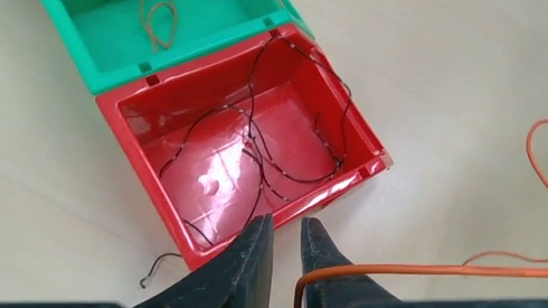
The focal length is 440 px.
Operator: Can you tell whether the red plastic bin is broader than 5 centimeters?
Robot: yes
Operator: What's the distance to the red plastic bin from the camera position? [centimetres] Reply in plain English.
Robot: It's about 33.0 centimeters away.
